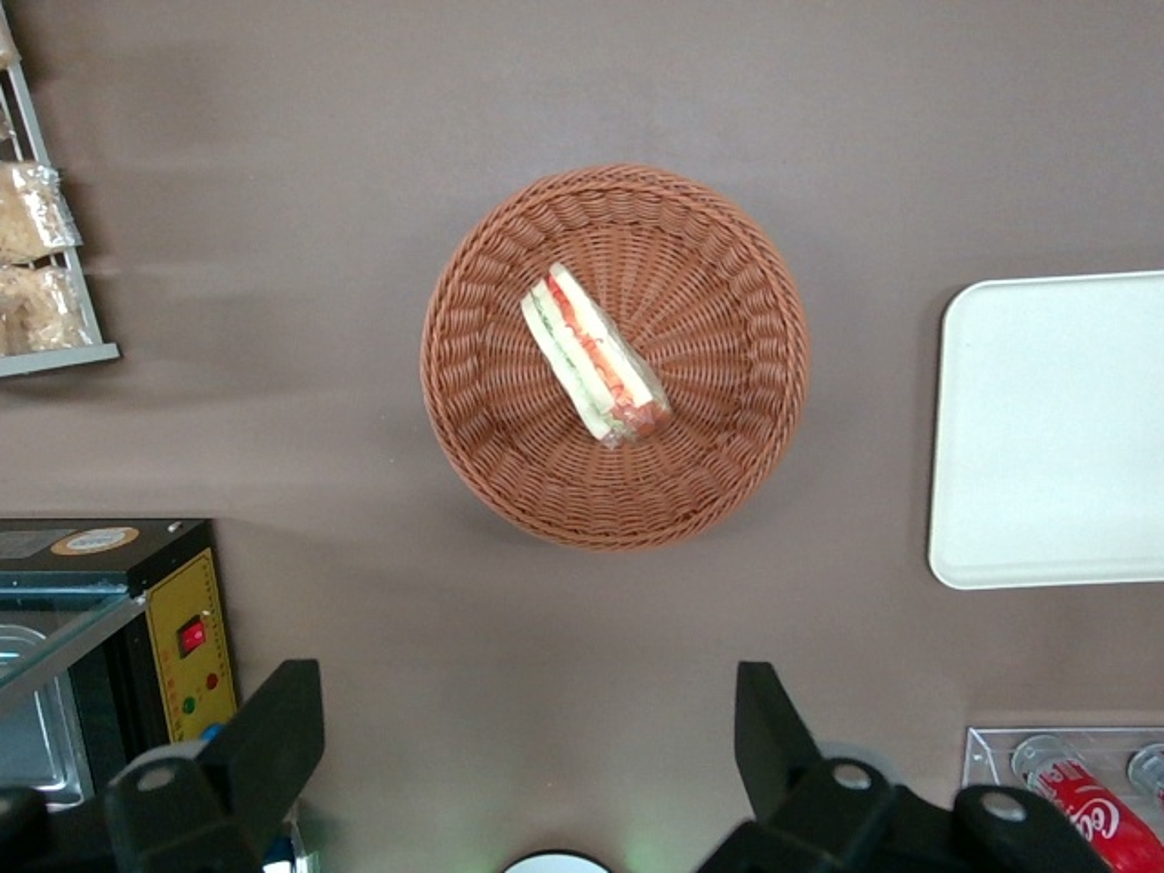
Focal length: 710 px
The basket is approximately 292 mm in width.
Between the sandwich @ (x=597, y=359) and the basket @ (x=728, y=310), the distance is 136 mm.
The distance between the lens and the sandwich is 488 mm.
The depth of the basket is 560 mm.
